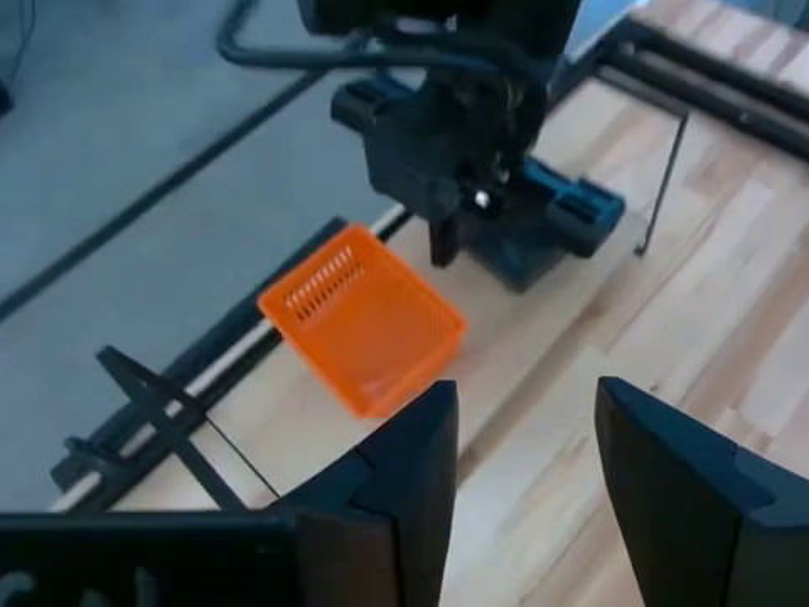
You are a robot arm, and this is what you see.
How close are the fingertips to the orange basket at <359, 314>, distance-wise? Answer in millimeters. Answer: 434 mm
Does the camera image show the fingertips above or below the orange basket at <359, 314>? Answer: below
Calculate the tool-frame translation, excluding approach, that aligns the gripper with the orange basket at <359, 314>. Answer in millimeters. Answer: 123 mm left, then 129 mm down
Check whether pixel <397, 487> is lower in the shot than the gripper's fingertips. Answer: yes
